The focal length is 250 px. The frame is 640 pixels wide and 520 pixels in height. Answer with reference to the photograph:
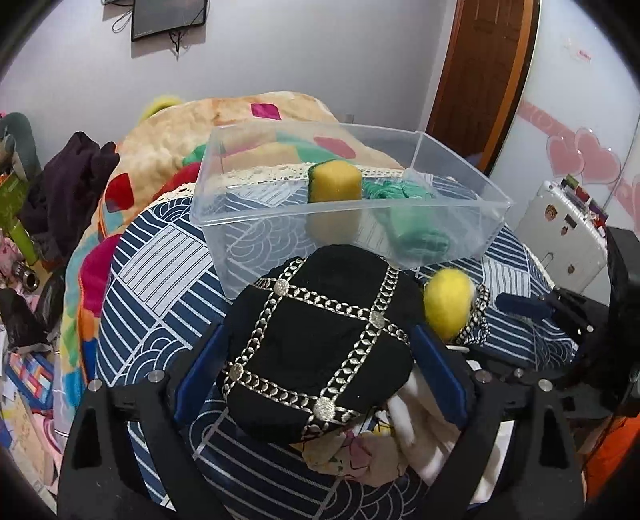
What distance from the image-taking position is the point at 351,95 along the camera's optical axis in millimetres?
1492

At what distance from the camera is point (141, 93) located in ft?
2.689

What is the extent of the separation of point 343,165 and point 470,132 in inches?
81.20

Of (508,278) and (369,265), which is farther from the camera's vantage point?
(508,278)

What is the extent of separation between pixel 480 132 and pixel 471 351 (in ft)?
6.737

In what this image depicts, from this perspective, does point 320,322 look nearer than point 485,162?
Yes

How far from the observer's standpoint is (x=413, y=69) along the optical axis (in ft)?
4.823

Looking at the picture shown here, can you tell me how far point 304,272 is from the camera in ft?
0.395

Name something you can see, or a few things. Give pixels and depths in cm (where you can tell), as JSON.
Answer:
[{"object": "yellow sponge", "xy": [334, 183], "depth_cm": 16.1}, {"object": "clear plastic bin", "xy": [456, 168]}, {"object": "colourful quilt", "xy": [168, 132], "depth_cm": 48.6}, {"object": "green knit cloth", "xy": [416, 236], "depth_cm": 16.6}, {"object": "wooden door", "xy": [484, 68]}]

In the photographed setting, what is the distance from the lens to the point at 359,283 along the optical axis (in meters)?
0.119

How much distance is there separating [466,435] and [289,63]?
165.0cm

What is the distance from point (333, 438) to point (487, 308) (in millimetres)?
173

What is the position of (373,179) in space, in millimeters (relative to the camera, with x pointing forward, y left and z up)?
(307, -70, 104)

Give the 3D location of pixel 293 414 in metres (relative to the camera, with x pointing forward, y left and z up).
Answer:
(0.083, 0.011, -0.062)

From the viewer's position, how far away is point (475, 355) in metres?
0.138

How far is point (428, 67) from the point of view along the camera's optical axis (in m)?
1.495

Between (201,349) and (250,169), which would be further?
(250,169)

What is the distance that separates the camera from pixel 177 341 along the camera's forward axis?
0.133 m
